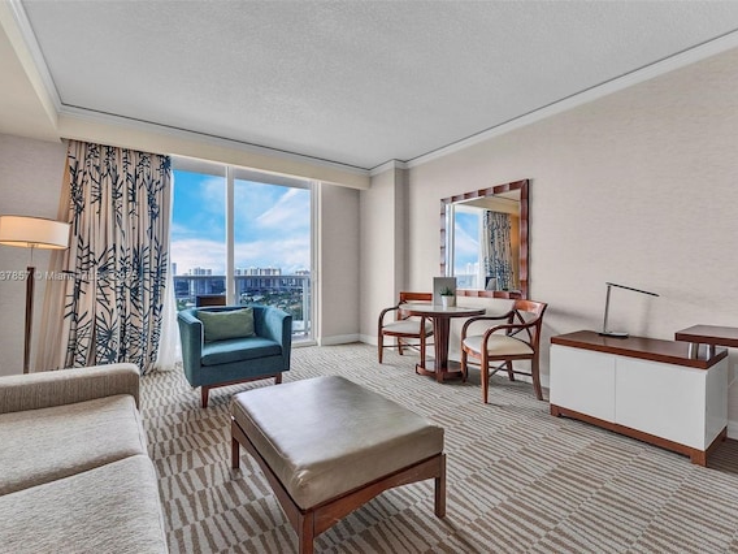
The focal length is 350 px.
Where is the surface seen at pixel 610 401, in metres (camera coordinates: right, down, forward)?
(1.66, 0.85, 2.32)

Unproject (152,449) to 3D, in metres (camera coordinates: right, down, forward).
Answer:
(-1.35, 1.08, 2.27)

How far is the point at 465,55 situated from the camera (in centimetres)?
252

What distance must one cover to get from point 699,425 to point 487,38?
8.99 feet

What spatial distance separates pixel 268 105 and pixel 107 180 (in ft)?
6.48

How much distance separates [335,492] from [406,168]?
4.46 meters

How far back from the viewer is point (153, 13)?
2.24m

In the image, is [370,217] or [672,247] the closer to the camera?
[672,247]

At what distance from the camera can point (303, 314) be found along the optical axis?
554 centimetres

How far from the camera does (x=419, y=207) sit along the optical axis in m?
4.84

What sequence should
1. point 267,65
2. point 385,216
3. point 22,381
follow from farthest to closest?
point 385,216
point 267,65
point 22,381

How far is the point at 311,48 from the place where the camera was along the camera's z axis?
98.8 inches

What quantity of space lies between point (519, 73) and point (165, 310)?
4318 millimetres

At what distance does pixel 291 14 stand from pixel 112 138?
8.48 ft

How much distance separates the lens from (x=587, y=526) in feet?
4.93

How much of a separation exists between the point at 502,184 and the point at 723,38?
1865mm

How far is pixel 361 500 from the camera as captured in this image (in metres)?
1.36

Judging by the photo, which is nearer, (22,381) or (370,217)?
(22,381)

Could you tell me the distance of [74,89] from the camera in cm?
314

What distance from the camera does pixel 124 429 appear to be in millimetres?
1525

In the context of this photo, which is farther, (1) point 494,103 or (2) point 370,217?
(2) point 370,217

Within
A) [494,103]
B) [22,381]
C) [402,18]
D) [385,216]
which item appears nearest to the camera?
[22,381]

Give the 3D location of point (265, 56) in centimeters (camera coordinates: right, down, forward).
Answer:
(-75, -161, 262)
